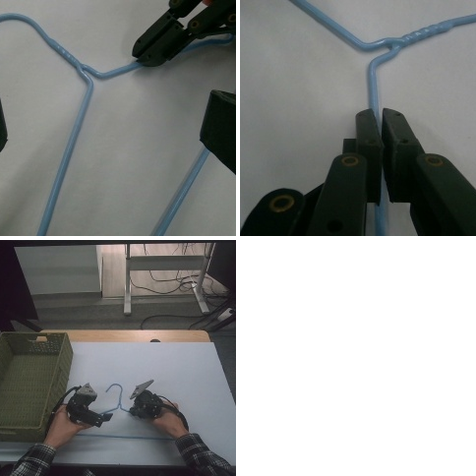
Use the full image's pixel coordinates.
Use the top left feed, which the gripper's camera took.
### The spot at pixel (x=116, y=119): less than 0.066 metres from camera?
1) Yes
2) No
2

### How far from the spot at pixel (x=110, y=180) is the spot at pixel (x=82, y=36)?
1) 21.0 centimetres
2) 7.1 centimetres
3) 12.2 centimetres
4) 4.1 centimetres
3

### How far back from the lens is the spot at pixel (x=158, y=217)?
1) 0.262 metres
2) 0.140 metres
2

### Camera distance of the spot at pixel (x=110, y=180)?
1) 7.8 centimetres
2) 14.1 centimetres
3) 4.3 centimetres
2

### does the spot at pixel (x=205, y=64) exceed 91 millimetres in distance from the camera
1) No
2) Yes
2

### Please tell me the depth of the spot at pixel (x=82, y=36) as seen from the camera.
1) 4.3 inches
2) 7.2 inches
2

